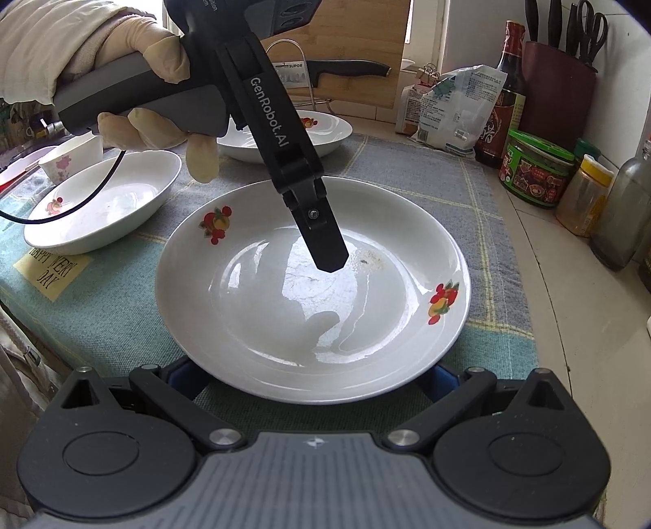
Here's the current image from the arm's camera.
What is the depth value of the blue checked cloth @ 105,317? Roughly is fine.
Approximately 16 cm.
What's the length of the vector from the small floral cup @ 68,160 to the blue checked cloth @ 105,317? Roughly is fine.
Approximately 27 cm.
Camera distance of the small floral cup @ 68,160? Roughly is fine.
About 27 cm.
Determine whether the point at 395,365 or the point at 169,383 is closer to the camera.
the point at 169,383
Which one is closer to the lens, the point at 457,189 or the point at 416,88, in this image?
Looks like the point at 457,189.
For this image, determine the depth of the point at 140,265. Roughly is fine.
Close to 20 cm.
Pick the nearer of the point at 246,346 and the point at 531,311.
The point at 246,346 is in front.
